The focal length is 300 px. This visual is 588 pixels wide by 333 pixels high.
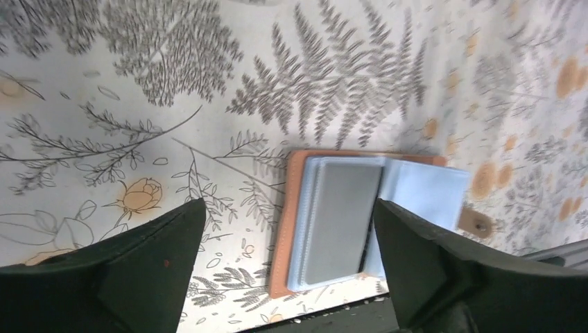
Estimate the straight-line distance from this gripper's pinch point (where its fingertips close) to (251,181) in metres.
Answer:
0.041

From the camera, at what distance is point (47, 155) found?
0.129 meters

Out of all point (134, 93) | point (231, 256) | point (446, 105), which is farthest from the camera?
point (446, 105)

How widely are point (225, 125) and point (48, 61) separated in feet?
0.260

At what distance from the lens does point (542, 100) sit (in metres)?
0.331

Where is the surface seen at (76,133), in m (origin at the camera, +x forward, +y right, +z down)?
(0.132, -0.098, -0.016)

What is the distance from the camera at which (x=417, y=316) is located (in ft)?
0.325

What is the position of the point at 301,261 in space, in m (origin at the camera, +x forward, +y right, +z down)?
(0.200, 0.004, 0.061)

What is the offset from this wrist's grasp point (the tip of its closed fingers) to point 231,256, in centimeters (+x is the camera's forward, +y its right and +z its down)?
(3.7, -3.8, 3.6)

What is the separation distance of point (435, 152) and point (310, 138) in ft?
0.430

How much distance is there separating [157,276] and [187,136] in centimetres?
8.0

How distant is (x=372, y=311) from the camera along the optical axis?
0.273 m

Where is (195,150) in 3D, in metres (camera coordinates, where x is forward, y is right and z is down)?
(0.160, -0.054, -0.010)

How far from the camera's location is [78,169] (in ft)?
0.446

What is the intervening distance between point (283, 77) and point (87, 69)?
0.313ft

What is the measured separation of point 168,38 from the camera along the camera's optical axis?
0.460 ft

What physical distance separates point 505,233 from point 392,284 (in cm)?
33.2

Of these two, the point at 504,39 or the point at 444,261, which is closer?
the point at 444,261

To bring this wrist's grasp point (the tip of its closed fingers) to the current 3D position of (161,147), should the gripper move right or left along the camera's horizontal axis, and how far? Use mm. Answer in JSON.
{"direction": "left", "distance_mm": 66}

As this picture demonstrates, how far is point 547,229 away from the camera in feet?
1.429

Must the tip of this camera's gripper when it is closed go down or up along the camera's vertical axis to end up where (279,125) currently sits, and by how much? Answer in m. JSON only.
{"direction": "up", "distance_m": 0.045}

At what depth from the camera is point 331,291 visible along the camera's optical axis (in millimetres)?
240

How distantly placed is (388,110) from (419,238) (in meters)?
0.142

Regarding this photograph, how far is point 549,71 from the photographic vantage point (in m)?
0.323

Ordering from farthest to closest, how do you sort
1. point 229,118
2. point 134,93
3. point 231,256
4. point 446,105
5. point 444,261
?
1. point 446,105
2. point 231,256
3. point 229,118
4. point 134,93
5. point 444,261

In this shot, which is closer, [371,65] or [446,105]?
[371,65]
